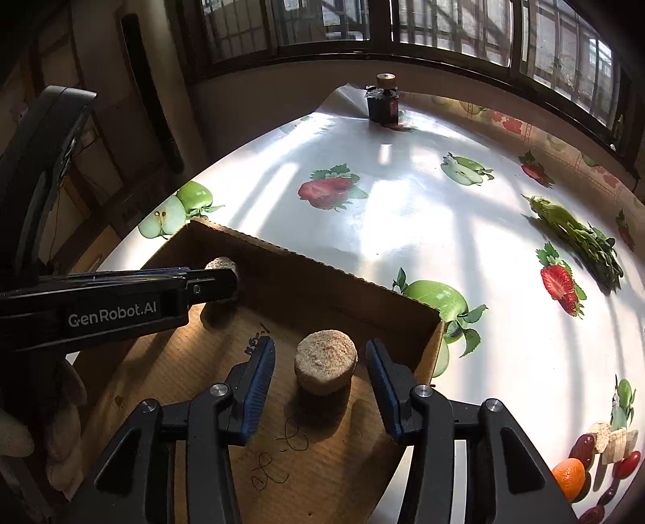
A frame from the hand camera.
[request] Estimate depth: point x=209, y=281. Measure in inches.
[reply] ~5.1 in
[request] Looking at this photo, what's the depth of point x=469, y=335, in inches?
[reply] ~5.6 in
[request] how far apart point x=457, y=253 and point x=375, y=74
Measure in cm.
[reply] ~104.8 cm
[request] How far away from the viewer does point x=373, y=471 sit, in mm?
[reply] ~101 mm
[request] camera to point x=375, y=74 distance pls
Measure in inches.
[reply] ~30.5 in
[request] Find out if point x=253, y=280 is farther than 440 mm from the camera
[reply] no
